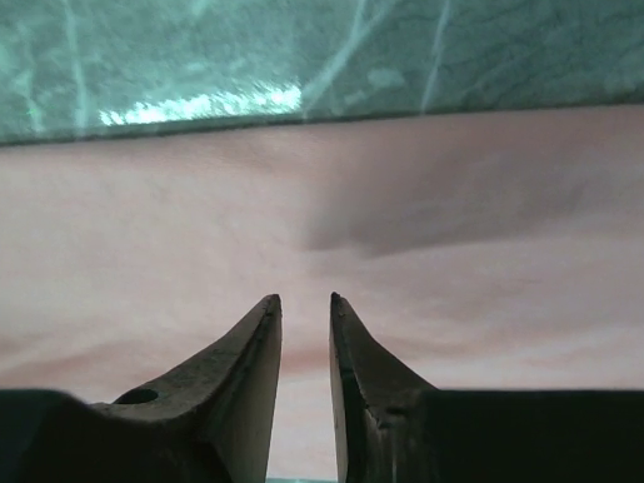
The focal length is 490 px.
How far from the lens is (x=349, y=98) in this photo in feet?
0.438

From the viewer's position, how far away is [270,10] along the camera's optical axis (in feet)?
0.399

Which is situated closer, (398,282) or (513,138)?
(513,138)

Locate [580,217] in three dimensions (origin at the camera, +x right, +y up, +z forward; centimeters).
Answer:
(7.8, 0.7, 14.7)

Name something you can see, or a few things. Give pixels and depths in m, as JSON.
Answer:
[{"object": "salmon-pink t-shirt", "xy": [99, 249], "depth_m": 0.183}, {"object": "green marble table", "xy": [537, 24], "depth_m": 0.116}]

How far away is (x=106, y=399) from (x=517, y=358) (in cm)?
19.8

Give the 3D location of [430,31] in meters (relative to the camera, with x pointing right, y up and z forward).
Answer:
(0.027, 0.051, 0.120)

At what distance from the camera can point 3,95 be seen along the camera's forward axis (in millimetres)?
147

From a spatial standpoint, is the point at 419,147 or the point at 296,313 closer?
the point at 419,147

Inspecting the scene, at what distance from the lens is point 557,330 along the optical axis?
17.8 centimetres

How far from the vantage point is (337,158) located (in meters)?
0.146

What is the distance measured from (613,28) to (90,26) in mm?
131

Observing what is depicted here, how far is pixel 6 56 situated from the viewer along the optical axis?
0.139m

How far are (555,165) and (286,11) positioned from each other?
0.276 ft

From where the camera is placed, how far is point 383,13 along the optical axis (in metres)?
0.119

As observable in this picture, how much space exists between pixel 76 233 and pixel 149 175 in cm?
4.4

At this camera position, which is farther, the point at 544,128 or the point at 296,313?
the point at 296,313

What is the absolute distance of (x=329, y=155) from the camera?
145mm
